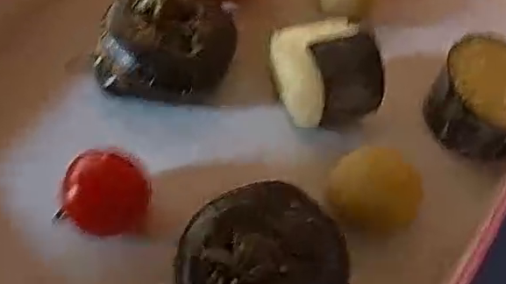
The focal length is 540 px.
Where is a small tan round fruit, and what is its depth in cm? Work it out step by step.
Position in the image: (372, 184)
Edge pixels: (328, 176), (421, 198)
Apparent size = √((421 − 328)² + (198 − 176)²) = 96 px
True size ≈ 2.7 cm
Distance from the camera = focal length × true size ÷ apparent size = 540 × 2.7 ÷ 96 = 15.2 cm
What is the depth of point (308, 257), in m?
0.124
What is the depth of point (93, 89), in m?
0.186
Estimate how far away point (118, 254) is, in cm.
15.4
